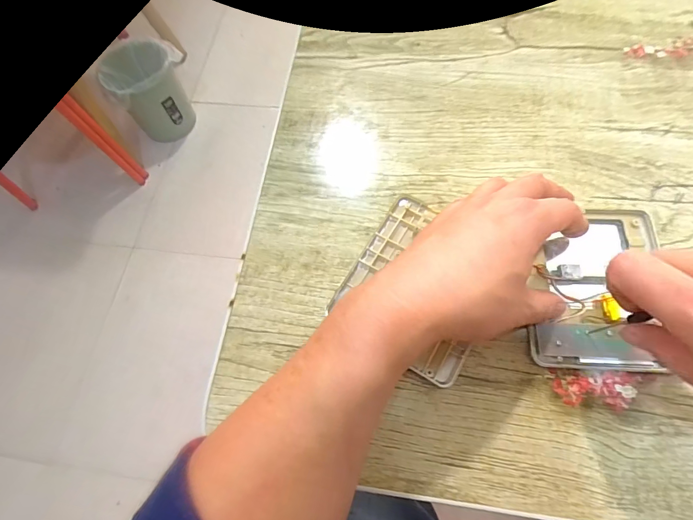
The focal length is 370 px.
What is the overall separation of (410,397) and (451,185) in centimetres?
18.2

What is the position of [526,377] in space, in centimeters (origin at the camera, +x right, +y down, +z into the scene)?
(12.7, 8.3, 26.3)

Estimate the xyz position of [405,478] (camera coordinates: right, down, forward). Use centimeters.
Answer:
(3.8, 14.3, 24.4)

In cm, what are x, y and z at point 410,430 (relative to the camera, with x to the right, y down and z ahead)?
(4.3, 11.6, 25.4)

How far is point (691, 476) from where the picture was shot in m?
0.235

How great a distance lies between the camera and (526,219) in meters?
0.218

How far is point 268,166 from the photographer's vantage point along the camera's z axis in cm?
34.1

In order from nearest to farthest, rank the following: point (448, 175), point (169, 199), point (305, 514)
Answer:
1. point (305, 514)
2. point (448, 175)
3. point (169, 199)

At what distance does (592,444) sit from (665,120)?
0.978 ft

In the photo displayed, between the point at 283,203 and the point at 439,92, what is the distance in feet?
0.628

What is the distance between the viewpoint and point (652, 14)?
395 mm

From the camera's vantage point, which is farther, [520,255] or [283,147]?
[283,147]

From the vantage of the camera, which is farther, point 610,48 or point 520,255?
point 610,48

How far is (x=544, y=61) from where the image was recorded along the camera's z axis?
1.238 feet

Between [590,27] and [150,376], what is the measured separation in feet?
4.117

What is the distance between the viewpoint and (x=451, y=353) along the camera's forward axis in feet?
0.883

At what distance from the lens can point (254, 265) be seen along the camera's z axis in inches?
12.12

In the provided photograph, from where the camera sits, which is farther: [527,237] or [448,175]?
[448,175]

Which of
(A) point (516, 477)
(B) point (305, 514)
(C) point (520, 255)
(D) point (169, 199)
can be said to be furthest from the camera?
(D) point (169, 199)

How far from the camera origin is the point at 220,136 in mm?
1303

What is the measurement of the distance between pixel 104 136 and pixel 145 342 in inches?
24.25

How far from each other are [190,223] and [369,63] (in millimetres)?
1035

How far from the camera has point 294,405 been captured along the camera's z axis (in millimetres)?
192
